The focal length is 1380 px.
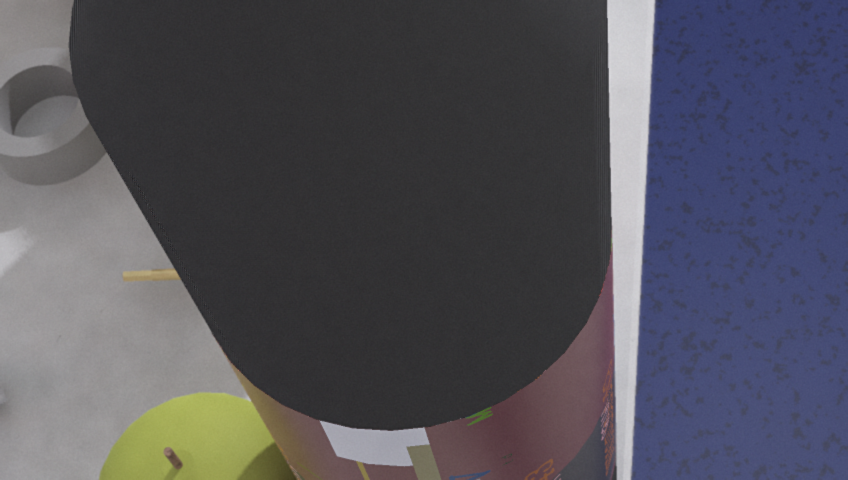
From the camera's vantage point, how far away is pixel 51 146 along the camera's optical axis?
48.6cm

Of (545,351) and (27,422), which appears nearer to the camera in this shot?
(545,351)

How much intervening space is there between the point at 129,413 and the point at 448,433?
0.676ft

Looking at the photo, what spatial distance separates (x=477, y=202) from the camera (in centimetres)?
20.8

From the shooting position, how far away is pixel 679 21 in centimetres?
142.6

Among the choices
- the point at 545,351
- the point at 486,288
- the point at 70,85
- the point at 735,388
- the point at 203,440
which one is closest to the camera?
the point at 486,288

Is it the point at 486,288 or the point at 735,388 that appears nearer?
the point at 486,288

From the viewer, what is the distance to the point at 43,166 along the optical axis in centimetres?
49.1

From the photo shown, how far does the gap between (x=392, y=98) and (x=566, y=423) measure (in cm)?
12.8

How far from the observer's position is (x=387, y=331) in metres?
0.23

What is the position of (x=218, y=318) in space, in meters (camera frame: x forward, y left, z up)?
(0.250, 0.037, -0.014)

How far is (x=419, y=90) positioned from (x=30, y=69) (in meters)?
0.35

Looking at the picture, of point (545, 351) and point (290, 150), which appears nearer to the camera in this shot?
point (290, 150)

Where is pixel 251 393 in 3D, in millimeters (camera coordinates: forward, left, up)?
(290, 36, -32)

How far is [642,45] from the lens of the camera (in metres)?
0.50

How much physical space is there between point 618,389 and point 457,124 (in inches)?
9.87

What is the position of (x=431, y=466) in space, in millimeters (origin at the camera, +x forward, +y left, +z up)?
(285, -2, -47)

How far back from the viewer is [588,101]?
0.22 meters

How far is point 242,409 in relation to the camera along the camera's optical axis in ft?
1.29

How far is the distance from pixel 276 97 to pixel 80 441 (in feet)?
0.94

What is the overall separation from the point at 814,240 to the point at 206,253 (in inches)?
44.53

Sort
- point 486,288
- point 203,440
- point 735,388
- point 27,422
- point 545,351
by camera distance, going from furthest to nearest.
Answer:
point 735,388
point 27,422
point 203,440
point 545,351
point 486,288

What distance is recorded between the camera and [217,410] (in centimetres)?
38.9
